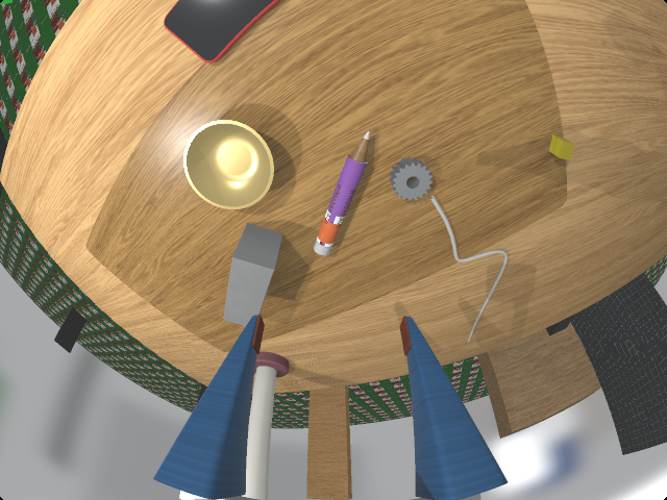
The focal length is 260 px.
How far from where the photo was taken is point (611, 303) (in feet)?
2.72

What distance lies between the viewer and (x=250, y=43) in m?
0.15

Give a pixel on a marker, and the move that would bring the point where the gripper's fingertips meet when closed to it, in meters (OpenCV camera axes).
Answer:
(342,196), offset (0.009, -0.083, 0.114)

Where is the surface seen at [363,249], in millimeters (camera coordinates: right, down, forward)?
(34, -1, 297)

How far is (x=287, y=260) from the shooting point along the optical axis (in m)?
0.31

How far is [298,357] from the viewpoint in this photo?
18.82 inches

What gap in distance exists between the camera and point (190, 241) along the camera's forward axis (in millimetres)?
285

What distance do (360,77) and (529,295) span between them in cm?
45.0

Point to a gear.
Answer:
[415,183]

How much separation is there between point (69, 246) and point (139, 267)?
18.1cm

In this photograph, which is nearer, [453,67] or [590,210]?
[453,67]

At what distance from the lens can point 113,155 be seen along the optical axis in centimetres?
20.4

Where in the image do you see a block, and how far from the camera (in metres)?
[251, 273], 0.239 metres

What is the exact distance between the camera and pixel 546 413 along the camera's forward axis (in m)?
1.04

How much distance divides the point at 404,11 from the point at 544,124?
18.4 centimetres

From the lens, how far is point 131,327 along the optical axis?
44.2 cm

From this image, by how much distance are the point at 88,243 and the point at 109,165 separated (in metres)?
0.18

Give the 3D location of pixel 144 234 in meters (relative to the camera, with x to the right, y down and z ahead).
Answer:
(-0.250, -0.020, 0.277)

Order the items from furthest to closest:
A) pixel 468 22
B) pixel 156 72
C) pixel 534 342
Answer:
1. pixel 534 342
2. pixel 156 72
3. pixel 468 22

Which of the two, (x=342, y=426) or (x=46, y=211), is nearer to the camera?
(x=46, y=211)

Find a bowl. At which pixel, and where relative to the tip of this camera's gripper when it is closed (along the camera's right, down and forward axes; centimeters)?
(228, 165), offset (-9.9, -11.4, 10.5)
